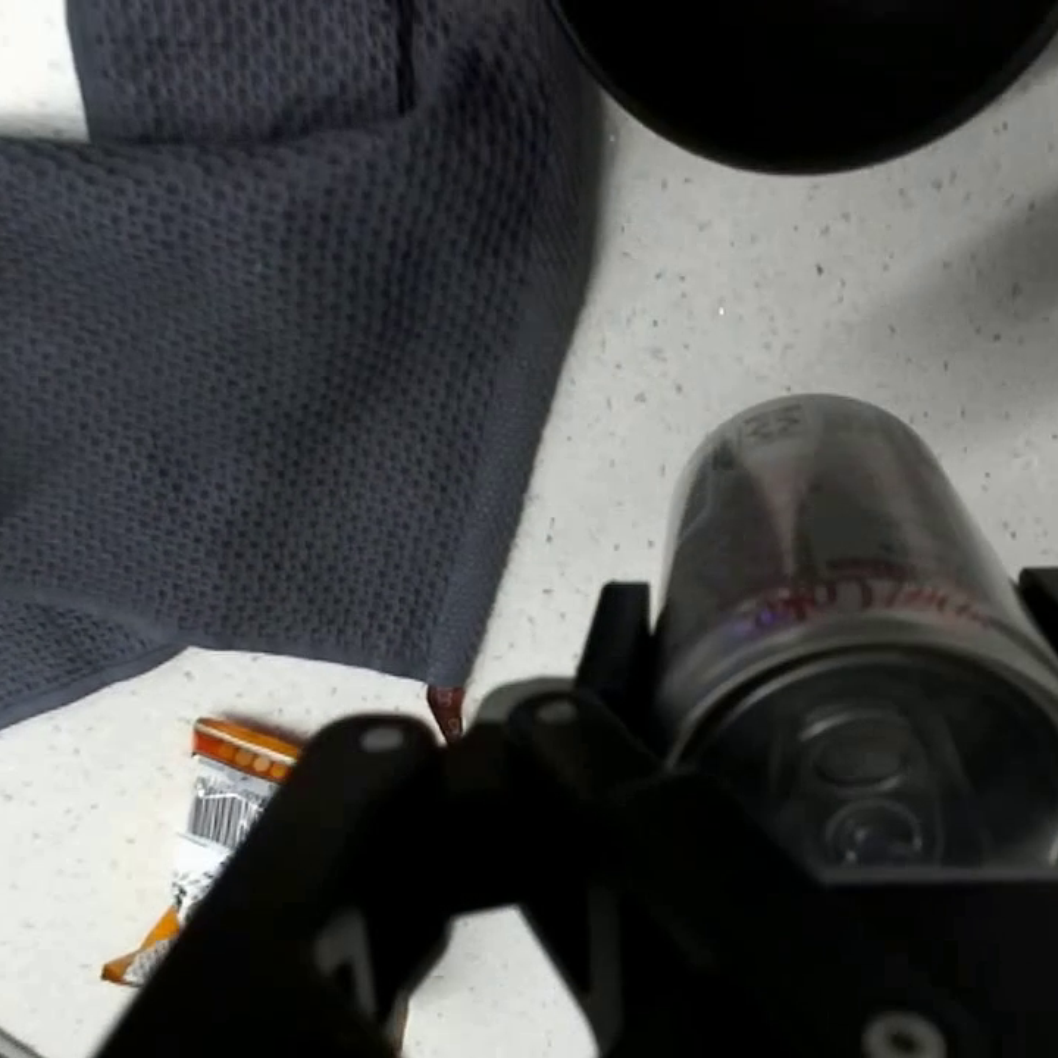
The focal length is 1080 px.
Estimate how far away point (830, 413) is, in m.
0.175
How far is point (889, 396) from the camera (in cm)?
31.9
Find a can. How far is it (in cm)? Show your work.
Position in the image: (864, 692)
Endpoints: (656, 638), (1035, 627)
Size in pixels = √((1035 - 656)² + (638 - 627)²) = 379 px
Real size ≈ 4.5 cm
Distance = focal length × real size / size in pixels = 1080 × 4.5 / 379 = 12.8 cm
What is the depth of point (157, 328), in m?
0.294
